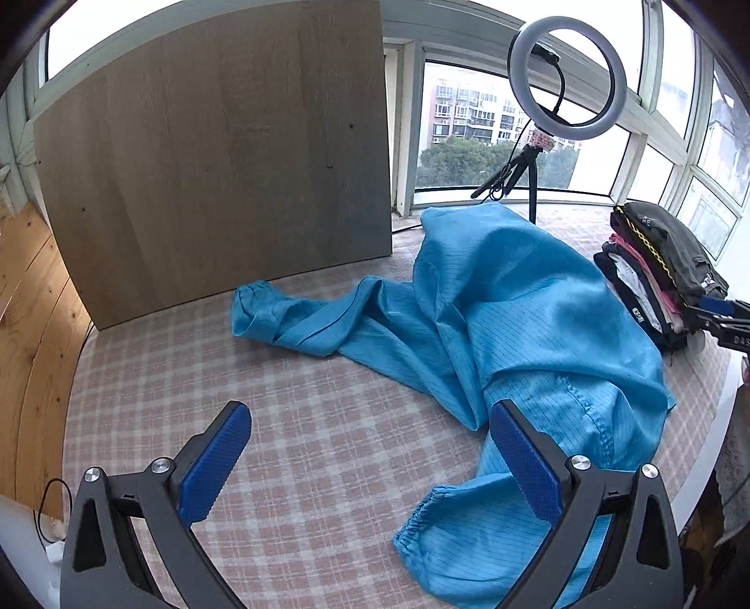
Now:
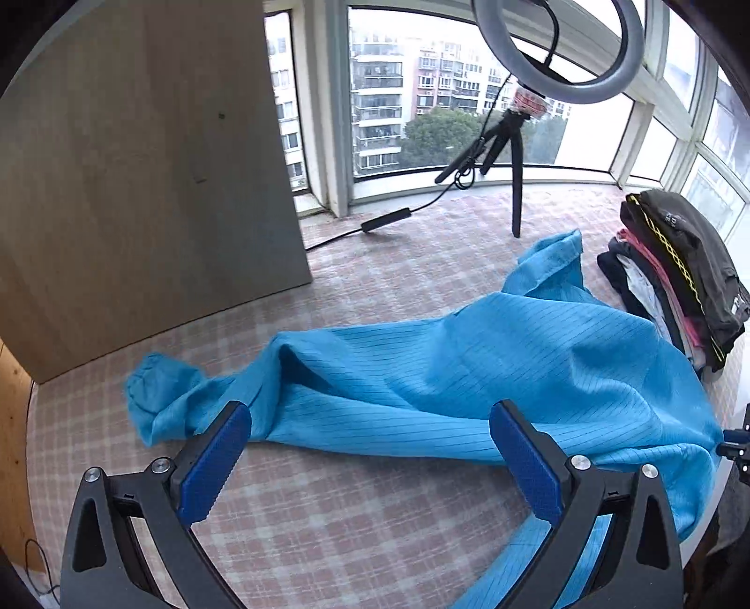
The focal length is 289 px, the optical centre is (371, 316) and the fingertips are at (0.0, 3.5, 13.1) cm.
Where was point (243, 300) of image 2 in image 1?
[340, 262]
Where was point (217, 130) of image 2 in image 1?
[347, 135]
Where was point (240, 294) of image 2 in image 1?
[340, 257]
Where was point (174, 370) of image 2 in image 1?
[278, 295]
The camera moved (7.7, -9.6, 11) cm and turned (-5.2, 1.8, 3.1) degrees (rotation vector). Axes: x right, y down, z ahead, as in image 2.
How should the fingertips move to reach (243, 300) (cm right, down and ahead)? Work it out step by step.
Same point in image 1: (340, 262)
Lens distortion: too large to triangulate
Depth ≈ 28.4 cm
Right of the camera ≈ -13.6 cm
Down from the camera ≈ -1.7 cm
Offset = (right, down, depth) - fingertips = (-13.6, -1.7, 28.4) - (0.0, 3.5, 13.1) = (-13.6, -5.2, 15.3) cm
Is that point where the fingertips would close? no
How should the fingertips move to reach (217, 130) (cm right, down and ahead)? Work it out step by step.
Same point in image 1: (347, 135)
Lens distortion: too large to triangulate
Depth ≈ 16.9 cm
Right of the camera ≈ -12.2 cm
Down from the camera ≈ -14.7 cm
Offset = (right, down, depth) - fingertips = (-12.2, -14.7, 16.9) - (0.0, 3.5, 13.1) = (-12.2, -18.2, 3.8) cm
Is that point where the fingertips would close? no
